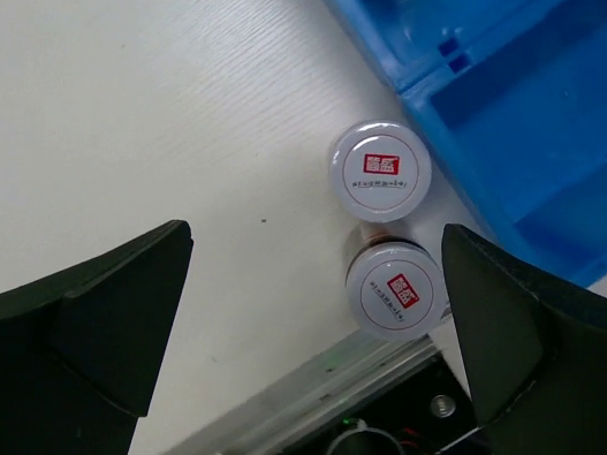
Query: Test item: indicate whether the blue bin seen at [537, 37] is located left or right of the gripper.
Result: The answer is right.
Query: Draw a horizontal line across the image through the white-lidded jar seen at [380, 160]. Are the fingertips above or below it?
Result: In the image, the fingertips are below the white-lidded jar seen at [380, 160].
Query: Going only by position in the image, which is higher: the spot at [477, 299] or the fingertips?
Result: In the image, the fingertips appear higher than the spot at [477, 299].
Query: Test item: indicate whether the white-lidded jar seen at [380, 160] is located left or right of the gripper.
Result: The answer is right.
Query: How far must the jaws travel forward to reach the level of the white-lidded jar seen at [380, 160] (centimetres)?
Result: It's 9.6 cm.
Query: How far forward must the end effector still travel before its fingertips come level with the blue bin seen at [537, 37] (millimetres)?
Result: 223 mm.
